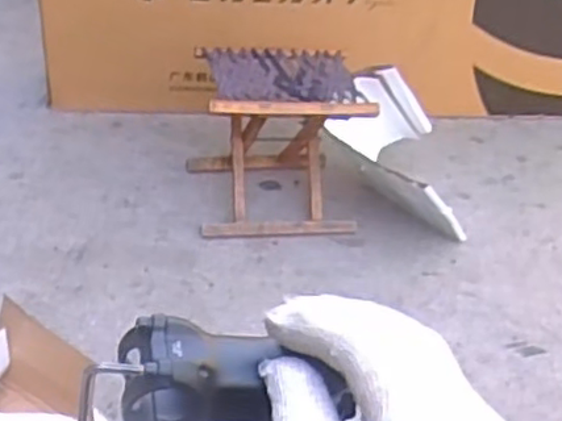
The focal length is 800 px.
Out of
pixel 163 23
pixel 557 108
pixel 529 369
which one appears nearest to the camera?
pixel 529 369

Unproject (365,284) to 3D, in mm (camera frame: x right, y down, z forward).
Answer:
(149, 132, 1424)

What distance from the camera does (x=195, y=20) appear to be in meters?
1.655

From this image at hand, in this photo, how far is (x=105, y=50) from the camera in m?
1.670

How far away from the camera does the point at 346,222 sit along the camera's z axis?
1.509 metres

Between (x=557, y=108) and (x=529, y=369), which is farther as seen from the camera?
(x=557, y=108)

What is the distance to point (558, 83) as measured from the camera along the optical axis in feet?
6.010

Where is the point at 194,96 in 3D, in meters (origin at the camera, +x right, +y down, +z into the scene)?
(-0.189, -0.247, 1.733)

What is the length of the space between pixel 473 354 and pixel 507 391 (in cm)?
8.2

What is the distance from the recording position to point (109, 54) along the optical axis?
1.674m

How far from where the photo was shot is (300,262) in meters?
1.453

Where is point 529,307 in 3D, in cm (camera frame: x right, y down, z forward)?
(43.8, 17.1, 142.5)

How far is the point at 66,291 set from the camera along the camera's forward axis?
1324 millimetres

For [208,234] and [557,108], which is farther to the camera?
[557,108]

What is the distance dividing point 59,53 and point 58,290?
583 mm

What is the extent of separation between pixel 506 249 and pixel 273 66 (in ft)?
1.813

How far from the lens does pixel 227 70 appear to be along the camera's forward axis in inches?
54.84

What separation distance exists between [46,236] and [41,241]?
0.57 inches

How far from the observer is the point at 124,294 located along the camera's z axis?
4.420 ft

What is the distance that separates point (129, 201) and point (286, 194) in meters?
0.317

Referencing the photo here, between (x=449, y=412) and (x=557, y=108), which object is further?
(x=557, y=108)

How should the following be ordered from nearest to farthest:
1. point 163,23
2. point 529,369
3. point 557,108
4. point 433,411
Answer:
point 433,411
point 529,369
point 163,23
point 557,108

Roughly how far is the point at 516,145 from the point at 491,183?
0.170 m
